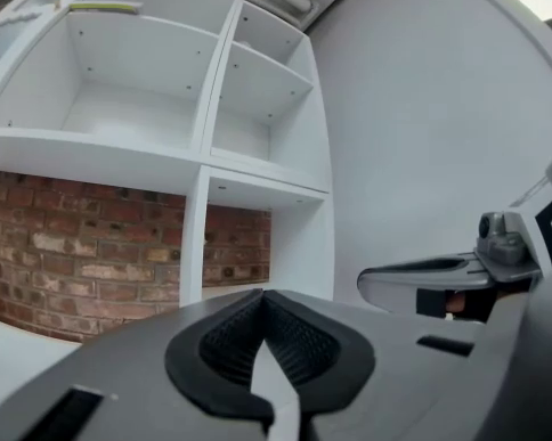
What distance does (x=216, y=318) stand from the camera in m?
0.07

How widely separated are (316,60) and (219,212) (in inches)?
42.28

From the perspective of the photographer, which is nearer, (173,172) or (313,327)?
(313,327)

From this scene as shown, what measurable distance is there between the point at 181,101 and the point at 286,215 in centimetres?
54.9

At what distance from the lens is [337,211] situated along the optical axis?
747 millimetres

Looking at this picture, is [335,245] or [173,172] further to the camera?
[335,245]

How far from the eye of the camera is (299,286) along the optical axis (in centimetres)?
50.6

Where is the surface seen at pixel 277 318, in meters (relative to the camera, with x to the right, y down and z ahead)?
(0.001, 0.054, 0.088)

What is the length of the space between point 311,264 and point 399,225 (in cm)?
34.3

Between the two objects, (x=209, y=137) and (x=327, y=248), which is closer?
(x=209, y=137)

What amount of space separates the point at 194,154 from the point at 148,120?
33.6 centimetres

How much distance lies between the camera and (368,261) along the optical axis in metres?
0.62

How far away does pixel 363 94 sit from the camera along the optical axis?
59.8cm

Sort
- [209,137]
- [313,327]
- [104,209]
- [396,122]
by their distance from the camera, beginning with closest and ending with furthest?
[313,327], [209,137], [104,209], [396,122]

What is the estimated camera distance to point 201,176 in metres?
0.30

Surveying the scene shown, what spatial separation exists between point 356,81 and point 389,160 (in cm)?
42.4

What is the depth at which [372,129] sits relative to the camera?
587 mm

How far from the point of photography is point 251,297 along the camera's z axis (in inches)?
3.75

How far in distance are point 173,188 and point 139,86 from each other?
429mm

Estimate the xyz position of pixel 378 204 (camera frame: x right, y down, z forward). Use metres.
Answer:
(0.381, -0.055, 0.592)

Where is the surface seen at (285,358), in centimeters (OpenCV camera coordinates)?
(0.6, 7.7, 8.3)

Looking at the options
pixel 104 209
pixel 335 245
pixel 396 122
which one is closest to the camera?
pixel 104 209

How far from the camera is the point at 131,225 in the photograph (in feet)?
1.45
